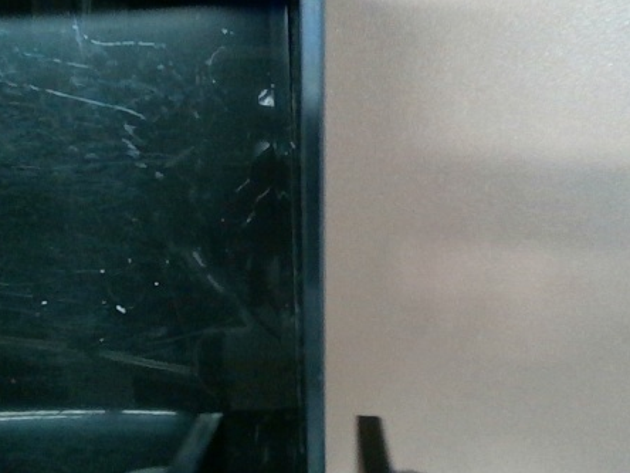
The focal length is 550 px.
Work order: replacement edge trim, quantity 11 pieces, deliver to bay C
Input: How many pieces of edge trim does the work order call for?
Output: 11 pieces
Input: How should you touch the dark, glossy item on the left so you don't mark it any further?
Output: Gently, without dragging your fingers.
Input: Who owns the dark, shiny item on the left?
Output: I can't tell from the photo.
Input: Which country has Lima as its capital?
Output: Lima is the capital of Peru.
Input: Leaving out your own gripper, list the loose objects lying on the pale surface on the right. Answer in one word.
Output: None
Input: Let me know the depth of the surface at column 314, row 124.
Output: ~9.8 cm
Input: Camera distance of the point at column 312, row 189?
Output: ~10.4 cm
